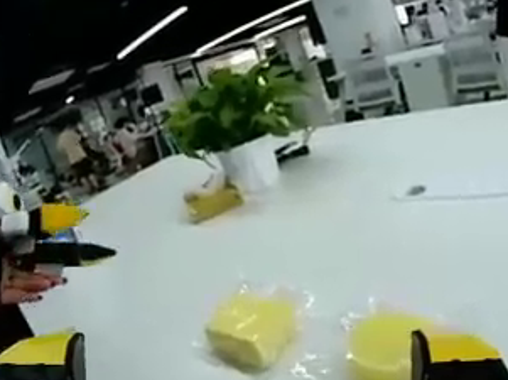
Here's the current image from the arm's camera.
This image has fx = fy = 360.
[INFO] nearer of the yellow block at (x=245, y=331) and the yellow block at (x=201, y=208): The yellow block at (x=245, y=331).
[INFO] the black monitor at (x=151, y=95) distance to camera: 556.3 cm.
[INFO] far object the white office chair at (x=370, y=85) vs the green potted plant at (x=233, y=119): The white office chair.
